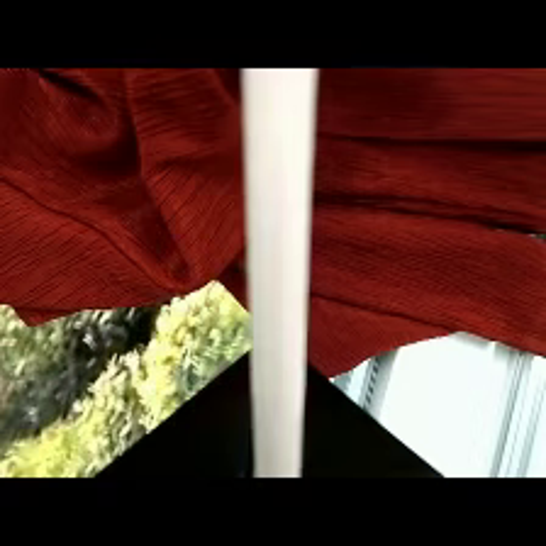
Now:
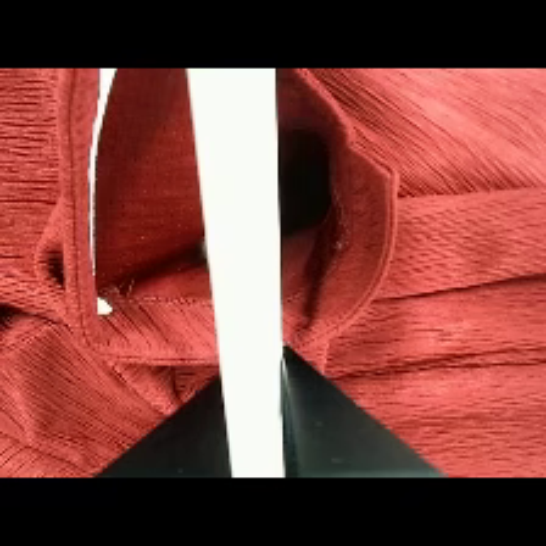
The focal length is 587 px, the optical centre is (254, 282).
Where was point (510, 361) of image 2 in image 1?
[427, 209]
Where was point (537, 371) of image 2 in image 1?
[447, 222]
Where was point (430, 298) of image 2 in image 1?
[372, 141]
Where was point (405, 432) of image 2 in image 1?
[324, 248]
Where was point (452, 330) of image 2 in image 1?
[384, 172]
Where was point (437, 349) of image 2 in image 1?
[368, 186]
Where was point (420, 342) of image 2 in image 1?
[355, 176]
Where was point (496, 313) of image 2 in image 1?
[426, 166]
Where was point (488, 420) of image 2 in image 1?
[396, 253]
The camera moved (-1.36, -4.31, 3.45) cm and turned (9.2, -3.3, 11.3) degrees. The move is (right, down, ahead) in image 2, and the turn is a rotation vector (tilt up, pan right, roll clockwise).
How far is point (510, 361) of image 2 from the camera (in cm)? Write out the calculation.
In image 1: (427, 209)
Lens distortion: small
Corrected for the turn = (427, 209) rotated by (-9.2, 3.3, -11.3) degrees = (453, 267)
Disparity in y = 267 − 361 = -94 px
Pixels from centre = 267 − 282 = -15 px
Depth = (focal length × move down − pixels from centre × move ahead) / disparity = (587 × (-4.31) − (-15) × 3.45) / (-94) = (-2529.97 − (-51.75)) / (-94) = -2478.22 / (-94) = 26.4 cm
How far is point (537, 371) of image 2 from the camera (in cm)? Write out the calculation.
In image 1: (447, 222)
Lens distortion: small
Corrected for the turn = (447, 222) rotated by (-9.2, 3.3, -11.3) degrees = (477, 275)
Disparity in y = 275 − 371 = -96 px
Pixels from centre = 275 − 282 = -7 px
Depth = (focal length × move down − pixels from centre × move ahead) / disparity = (587 × (-4.31) − (-7) × 3.45) / (-96) = (-2529.97 − (-24.15)) / (-96) = -2505.82 / (-96) = 26.1 cm
